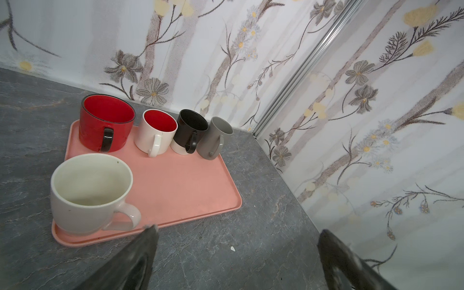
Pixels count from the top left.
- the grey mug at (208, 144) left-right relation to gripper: Left
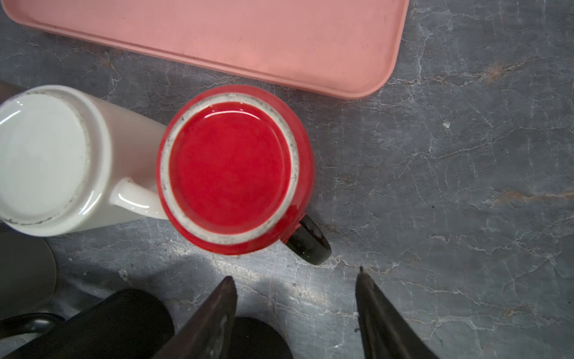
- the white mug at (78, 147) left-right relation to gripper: Left
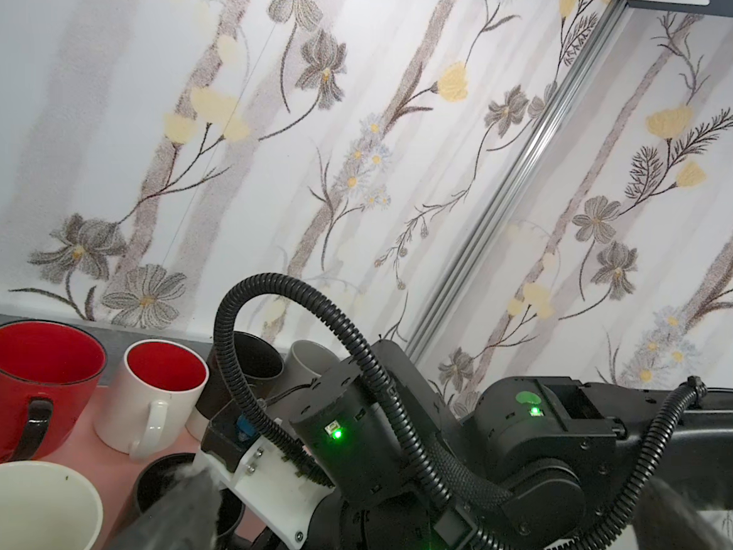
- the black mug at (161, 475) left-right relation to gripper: Left
